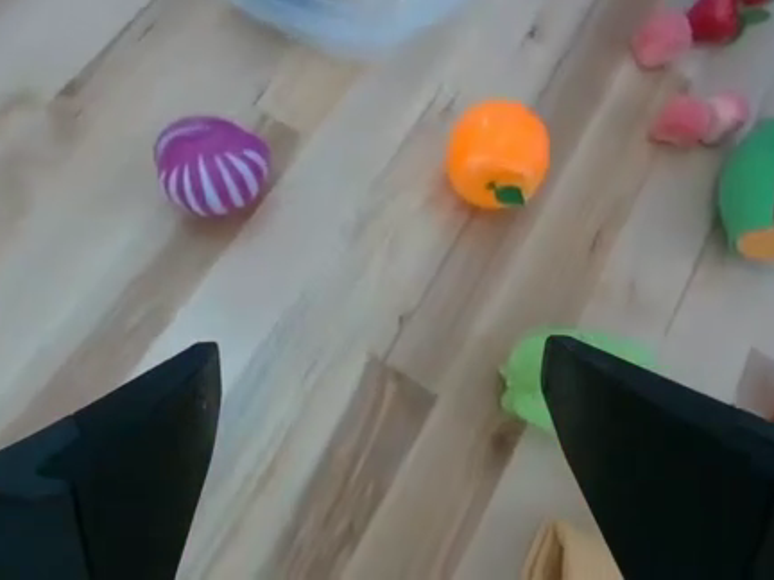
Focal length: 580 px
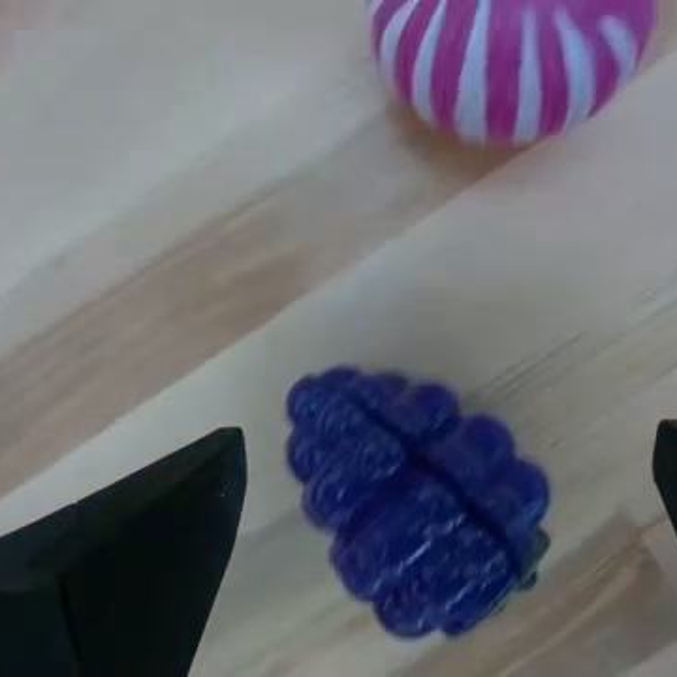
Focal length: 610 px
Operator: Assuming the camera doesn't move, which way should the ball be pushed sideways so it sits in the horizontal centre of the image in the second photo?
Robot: Left.
